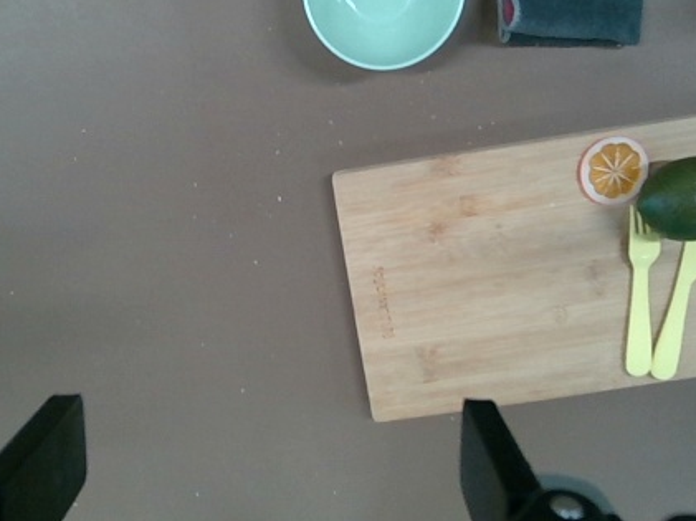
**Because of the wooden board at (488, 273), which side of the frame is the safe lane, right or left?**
left

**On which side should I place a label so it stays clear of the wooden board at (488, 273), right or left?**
left

